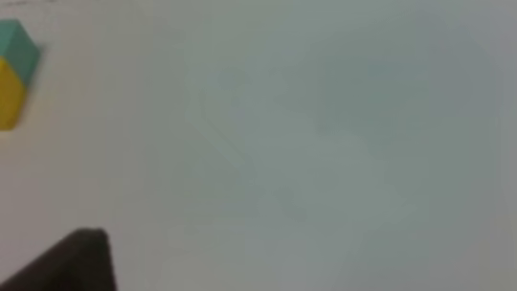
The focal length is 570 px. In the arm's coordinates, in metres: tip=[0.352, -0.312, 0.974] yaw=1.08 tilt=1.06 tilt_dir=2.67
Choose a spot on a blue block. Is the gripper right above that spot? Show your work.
Blue block: at (22, 54)
Going straight down, the gripper lands: below the picture
Gap right in the picture ≈ -0.236 m
Gap up in the picture ≈ 0.270 m
Picture right, in the arm's axes = (cos(yaw), sin(yaw)) = (cos(1.08), sin(1.08)) = (0.471, 0.882)
Picture up, in the arm's axes = (-sin(yaw), cos(yaw)) = (-0.882, 0.471)
Move = gap right * picture right + gap up * picture up = -0.236 * (0.471, 0.882) + 0.270 * (-0.882, 0.471) = (-0.349, -0.081) m
Goal = tip + move = (0.352, -0.312) + (-0.349, -0.081) = (0.003, -0.393) m
Length of the move = sqrt((-0.349)^2 + (-0.081)^2) = 0.358 m
Lined up (within 0.02 m)? 0.358 >= 0.02, so no
